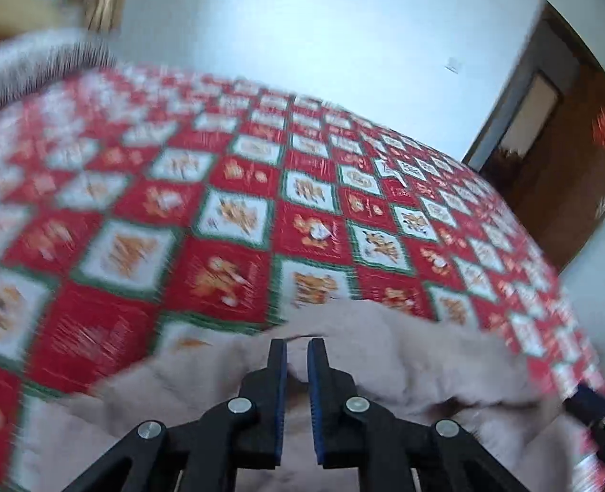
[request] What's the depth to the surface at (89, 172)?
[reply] 308 millimeters
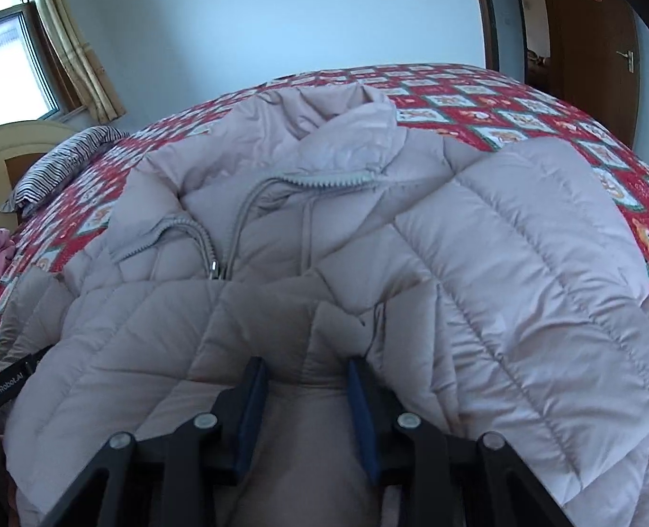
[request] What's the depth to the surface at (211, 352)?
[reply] 116 millimeters
